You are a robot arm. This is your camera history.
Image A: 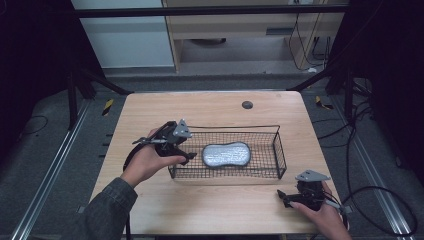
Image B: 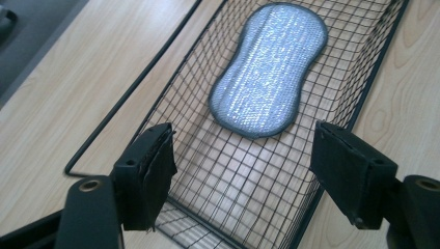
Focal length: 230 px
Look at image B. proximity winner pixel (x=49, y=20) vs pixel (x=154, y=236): Pixel (x=154, y=236).
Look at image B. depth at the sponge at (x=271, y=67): 245 millimeters.
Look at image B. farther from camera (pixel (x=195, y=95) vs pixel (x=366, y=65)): Pixel (x=195, y=95).
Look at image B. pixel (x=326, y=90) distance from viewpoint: 242 millimeters.
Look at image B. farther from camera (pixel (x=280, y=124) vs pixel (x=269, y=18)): Pixel (x=269, y=18).
